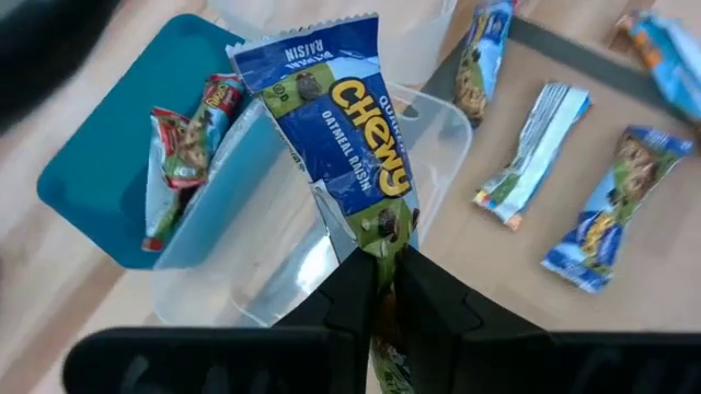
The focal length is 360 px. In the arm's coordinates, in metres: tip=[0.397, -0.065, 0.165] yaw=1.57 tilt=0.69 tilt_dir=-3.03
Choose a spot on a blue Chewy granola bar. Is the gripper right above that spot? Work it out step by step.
Blue Chewy granola bar: at (342, 153)
Spot straight below the gripper: (387, 298)
Gap right in the image ≈ -0.010 m
Gap up in the image ≈ 0.026 m
Image right, in the arm's axes = (cos(yaw), sin(yaw)) = (cos(1.57), sin(1.57)) = (0.001, 1.000)
Image up, in the arm's axes = (-sin(yaw), cos(yaw)) = (-1.000, 0.001)
Move = gap right × image right + gap up × image up = -0.010 × (0.001, 1.000) + 0.026 × (-1.000, 0.001) = (-0.026, -0.010) m
Target = tip + move = (0.397, -0.065) + (-0.026, -0.010) = (0.371, -0.075) m
Length of the move = √((-0.026)² + (-0.010)²) = 0.028 m
Lined up (within 0.02 m)? 0.028 ≥ 0.02, so no
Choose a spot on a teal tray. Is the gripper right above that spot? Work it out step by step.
Teal tray: at (104, 192)
Spot straight below the gripper: (387, 298)
Gap right in the image ≈ -0.241 m
Gap up in the image ≈ 0.089 m
Image right, in the arm's axes = (cos(yaw), sin(yaw)) = (cos(1.57), sin(1.57)) = (0.001, 1.000)
Image up, in the arm's axes = (-sin(yaw), cos(yaw)) = (-1.000, 0.001)
Move = gap right × image right + gap up × image up = -0.241 × (0.001, 1.000) + 0.089 × (-1.000, 0.001) = (-0.089, -0.241) m
Target = tip + move = (0.397, -0.065) + (-0.089, -0.241) = (0.308, -0.306) m
Length of the move = √((-0.089)² + (-0.241)²) = 0.257 m
Lined up (within 0.02 m)? 0.257 ≥ 0.02, so no
